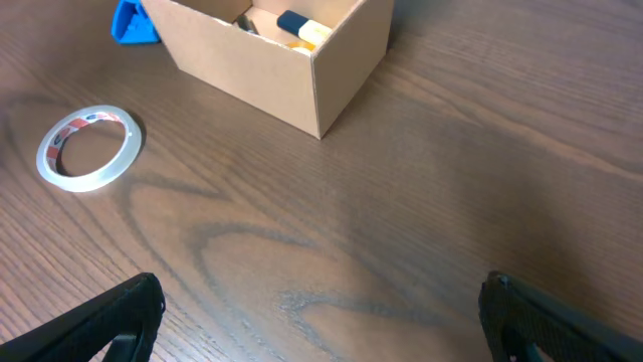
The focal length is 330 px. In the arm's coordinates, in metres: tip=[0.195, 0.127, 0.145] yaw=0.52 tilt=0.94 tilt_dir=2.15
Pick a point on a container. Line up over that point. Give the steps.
Container: at (271, 70)
Going straight down, the gripper lands at: (334, 336)
Offset right in the image ≈ -0.046 m
Offset up in the image ≈ 0.189 m
Image right, in the arm's axes = (cos(yaw), sin(yaw)) = (cos(0.52), sin(0.52)) = (0.868, 0.497)
Image up, in the arm's axes = (-sin(yaw), cos(yaw)) = (-0.497, 0.868)
Move = offset right · image right + offset up · image up = -0.046 · (0.868, 0.497) + 0.189 · (-0.497, 0.868) = (-0.134, 0.141) m
Goal = tip + move = (0.195, 0.127) + (-0.134, 0.141) = (0.061, 0.268) m
Length of the move = √((-0.134)² + 0.141²) = 0.195 m
Lined up before the move (within 0.02 m)? 0.195 ≥ 0.02, so no
